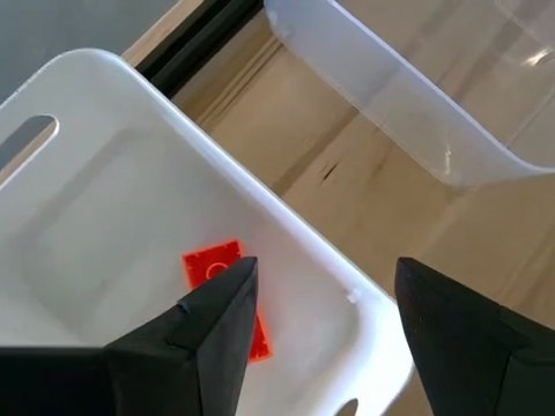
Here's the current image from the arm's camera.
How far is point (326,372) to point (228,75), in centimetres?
19.1 cm
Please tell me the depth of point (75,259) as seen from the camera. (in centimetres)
22.6 cm
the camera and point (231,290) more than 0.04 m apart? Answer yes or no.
Yes
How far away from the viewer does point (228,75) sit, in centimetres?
24.1 cm
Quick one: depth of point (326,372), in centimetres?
21.2 cm
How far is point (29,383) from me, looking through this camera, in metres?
0.036 m
